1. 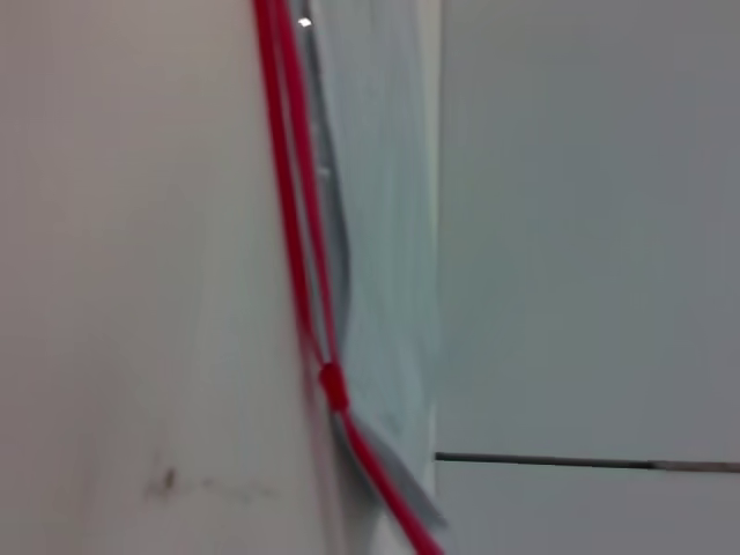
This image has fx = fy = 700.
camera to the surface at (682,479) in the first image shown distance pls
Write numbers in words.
Thirty-six centimetres.
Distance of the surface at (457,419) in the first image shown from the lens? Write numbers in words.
Thirty-nine centimetres.
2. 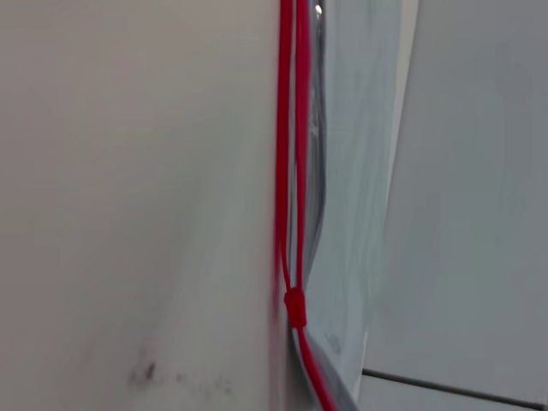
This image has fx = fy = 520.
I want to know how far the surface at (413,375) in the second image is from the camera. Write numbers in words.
Thirty-six centimetres.
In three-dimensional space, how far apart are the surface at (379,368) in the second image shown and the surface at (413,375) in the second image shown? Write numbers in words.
Two centimetres.
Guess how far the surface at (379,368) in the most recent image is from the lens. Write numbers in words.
Thirty-six centimetres.
